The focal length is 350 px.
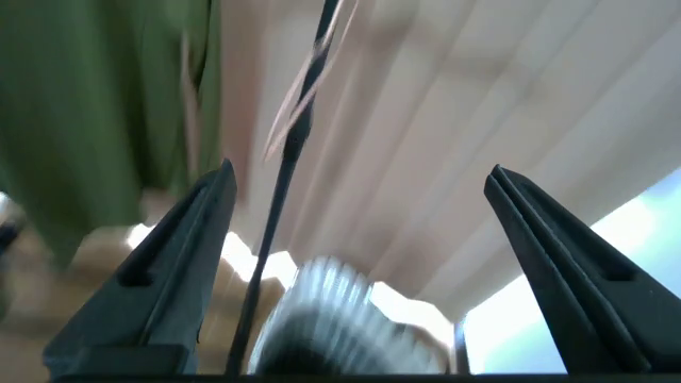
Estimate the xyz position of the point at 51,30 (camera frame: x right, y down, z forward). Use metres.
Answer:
(-0.389, -0.223, 0.467)

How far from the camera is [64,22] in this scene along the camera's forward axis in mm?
465

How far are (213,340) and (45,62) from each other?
2.508ft

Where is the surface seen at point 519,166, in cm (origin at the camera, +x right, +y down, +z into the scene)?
(40.2, -6.1, 76.3)

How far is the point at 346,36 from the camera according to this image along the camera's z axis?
0.588 metres

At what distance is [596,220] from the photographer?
793 mm

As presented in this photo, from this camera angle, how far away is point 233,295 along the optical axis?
41.00 inches

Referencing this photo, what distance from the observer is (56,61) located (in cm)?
49.5

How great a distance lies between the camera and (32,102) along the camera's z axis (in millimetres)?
513

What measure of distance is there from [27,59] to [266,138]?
41.5cm

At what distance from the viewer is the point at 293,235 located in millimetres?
1093

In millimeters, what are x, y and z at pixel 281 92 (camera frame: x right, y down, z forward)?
(-111, -202, 687)

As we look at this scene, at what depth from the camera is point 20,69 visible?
47.9 centimetres

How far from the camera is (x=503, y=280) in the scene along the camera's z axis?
1076 millimetres
